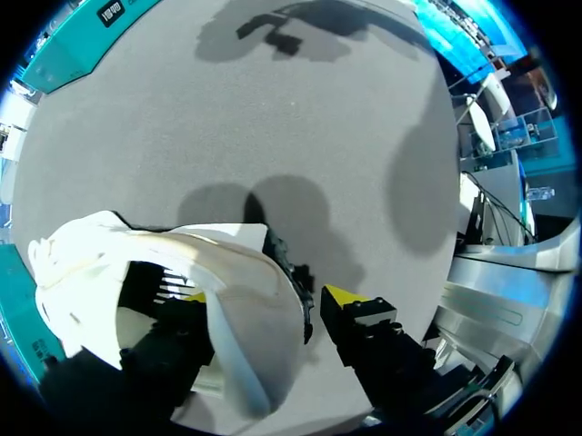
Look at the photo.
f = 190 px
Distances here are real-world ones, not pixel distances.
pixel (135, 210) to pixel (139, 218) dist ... 9 millimetres.
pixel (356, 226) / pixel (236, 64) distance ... 205 millimetres.
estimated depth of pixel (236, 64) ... 150 millimetres.
